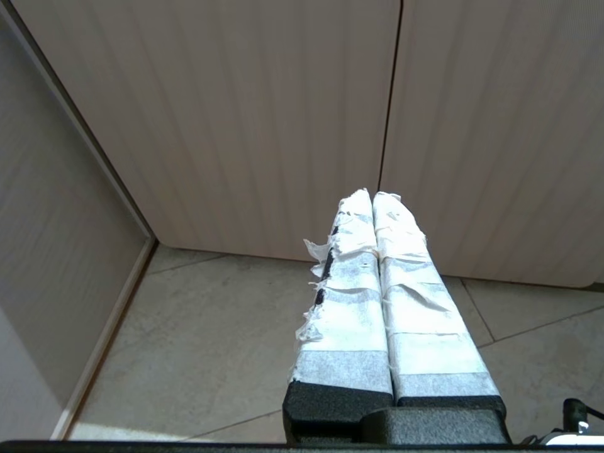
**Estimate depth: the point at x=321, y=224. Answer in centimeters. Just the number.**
71.4

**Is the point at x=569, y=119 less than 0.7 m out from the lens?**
yes

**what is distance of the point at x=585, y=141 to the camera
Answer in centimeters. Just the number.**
47.7

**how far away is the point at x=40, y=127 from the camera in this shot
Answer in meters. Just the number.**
0.590

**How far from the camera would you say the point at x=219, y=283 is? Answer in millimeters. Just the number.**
864

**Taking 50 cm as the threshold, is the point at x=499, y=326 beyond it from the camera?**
yes

